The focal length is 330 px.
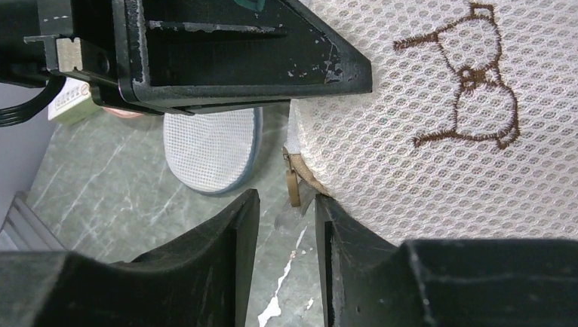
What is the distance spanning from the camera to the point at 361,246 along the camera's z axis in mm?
82

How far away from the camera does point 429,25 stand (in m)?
0.122

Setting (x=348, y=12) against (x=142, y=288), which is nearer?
(x=142, y=288)

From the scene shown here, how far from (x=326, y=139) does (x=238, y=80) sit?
0.041m

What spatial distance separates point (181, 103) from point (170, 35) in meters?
0.024

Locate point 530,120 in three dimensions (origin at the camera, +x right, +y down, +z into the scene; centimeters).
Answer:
(9.1, -1.6, 11.9)

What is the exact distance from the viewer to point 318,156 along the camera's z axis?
0.423ft

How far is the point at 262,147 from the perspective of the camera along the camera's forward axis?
35.8 centimetres

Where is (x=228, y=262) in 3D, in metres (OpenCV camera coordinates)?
(-0.016, 0.026, 0.085)

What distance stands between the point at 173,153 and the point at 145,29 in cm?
31.4

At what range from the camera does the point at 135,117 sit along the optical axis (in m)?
0.472

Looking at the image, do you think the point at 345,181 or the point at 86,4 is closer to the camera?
the point at 86,4

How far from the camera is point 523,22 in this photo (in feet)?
0.388

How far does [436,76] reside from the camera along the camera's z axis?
0.123 meters

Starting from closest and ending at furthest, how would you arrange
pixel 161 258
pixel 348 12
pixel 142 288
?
pixel 142 288 < pixel 161 258 < pixel 348 12

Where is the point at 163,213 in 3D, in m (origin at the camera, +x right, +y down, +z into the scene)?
(-0.157, 0.063, 0.415)

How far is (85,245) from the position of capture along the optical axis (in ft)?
1.580

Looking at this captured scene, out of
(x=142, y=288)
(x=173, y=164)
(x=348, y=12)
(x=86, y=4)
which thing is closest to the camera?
(x=142, y=288)

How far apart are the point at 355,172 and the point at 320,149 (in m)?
0.017

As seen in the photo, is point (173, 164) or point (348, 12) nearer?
point (348, 12)

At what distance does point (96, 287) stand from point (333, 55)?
4.21 inches

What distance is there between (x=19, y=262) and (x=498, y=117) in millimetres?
140

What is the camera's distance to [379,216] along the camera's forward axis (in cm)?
13.1
